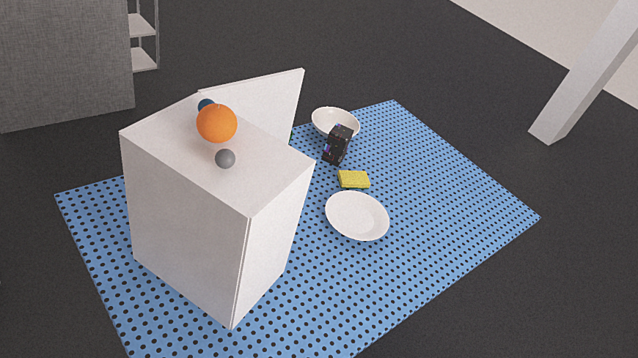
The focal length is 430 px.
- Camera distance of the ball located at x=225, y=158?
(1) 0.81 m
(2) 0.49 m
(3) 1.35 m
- (1) 0.81 m
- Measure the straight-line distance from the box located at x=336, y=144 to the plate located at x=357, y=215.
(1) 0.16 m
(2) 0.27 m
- (2) 0.27 m
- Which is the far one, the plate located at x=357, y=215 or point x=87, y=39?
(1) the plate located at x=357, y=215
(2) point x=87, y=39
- (2) point x=87, y=39
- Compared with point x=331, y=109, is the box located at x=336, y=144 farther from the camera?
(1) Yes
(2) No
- (2) No
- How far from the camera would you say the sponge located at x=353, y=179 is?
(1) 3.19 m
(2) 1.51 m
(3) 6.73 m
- (2) 1.51 m
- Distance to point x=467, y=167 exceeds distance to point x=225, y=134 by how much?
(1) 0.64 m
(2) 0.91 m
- (2) 0.91 m
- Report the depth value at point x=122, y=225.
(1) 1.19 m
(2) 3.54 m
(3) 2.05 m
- (1) 1.19 m
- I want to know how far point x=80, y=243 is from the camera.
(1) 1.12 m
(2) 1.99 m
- (1) 1.12 m
